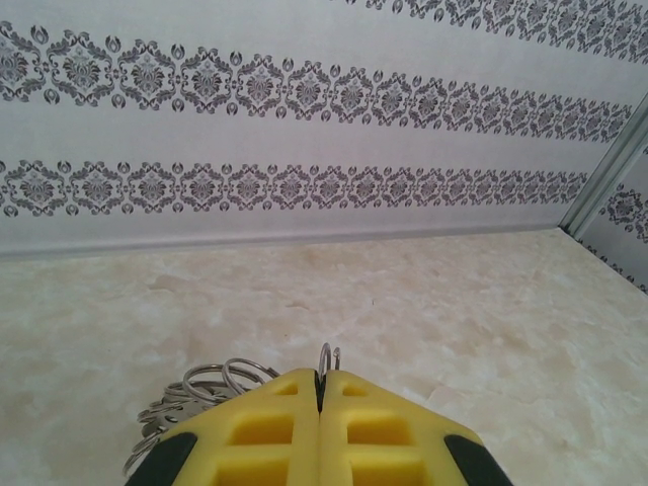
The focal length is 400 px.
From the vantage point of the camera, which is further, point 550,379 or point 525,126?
point 525,126

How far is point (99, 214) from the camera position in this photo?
1.582 ft

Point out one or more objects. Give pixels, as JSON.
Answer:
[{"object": "bumpy fringe", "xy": [207, 391]}, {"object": "large thin grey metal keyring", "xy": [326, 357]}]

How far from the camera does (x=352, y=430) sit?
0.072 meters

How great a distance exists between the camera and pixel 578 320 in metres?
0.563

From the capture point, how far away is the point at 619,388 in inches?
18.58

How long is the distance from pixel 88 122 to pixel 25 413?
28.5 centimetres

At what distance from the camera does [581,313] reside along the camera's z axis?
1.895 ft

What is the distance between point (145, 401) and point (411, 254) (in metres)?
0.415

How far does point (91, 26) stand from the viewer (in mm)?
370

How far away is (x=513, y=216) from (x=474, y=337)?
381mm

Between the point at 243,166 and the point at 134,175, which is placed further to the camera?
the point at 243,166

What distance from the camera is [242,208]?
549 mm

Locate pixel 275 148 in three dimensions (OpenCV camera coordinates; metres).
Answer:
(-0.053, -0.126, 0.513)

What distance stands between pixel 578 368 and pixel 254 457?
55.2 cm

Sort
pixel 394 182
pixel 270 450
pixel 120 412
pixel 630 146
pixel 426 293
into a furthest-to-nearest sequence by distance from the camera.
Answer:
1. pixel 630 146
2. pixel 394 182
3. pixel 426 293
4. pixel 120 412
5. pixel 270 450

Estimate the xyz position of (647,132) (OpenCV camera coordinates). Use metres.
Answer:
(0.592, -0.205, 0.707)

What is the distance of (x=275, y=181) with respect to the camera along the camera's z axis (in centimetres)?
54.4
